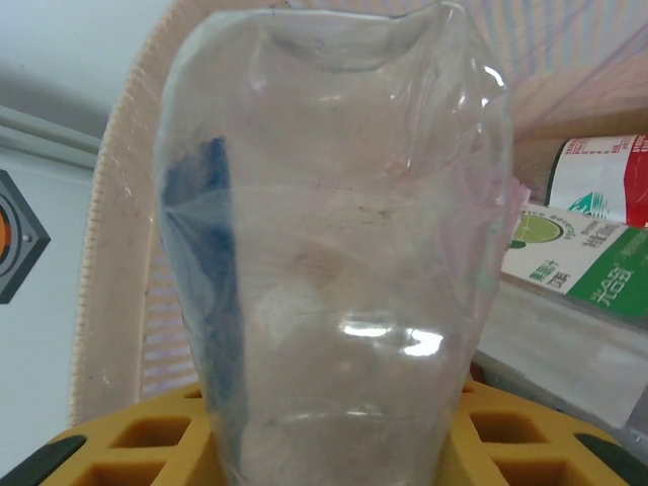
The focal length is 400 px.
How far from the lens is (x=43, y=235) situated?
14.93 inches

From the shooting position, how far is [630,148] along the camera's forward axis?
0.449 feet

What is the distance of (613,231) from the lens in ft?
0.44

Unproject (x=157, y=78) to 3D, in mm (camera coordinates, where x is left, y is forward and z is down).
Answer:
(50, 121, -51)

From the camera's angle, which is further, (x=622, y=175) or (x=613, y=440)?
(x=622, y=175)

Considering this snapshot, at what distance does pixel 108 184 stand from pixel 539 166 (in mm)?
160

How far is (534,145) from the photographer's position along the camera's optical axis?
0.17 metres

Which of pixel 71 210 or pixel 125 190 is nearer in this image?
pixel 125 190

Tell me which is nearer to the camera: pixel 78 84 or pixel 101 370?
pixel 101 370

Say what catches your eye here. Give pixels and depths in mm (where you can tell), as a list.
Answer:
- crumpled clear bottle (334,253)
- labelled bottles (592,233): 137 mm

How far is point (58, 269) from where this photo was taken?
0.38 metres

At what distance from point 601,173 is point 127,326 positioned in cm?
17.0

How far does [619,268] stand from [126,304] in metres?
0.16

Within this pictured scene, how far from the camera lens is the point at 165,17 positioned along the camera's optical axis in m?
0.12

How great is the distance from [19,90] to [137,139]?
37.1cm

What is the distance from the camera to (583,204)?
14.5cm

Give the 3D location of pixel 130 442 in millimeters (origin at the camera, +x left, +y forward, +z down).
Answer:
(32, 67, 34)

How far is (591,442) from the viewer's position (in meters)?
0.06
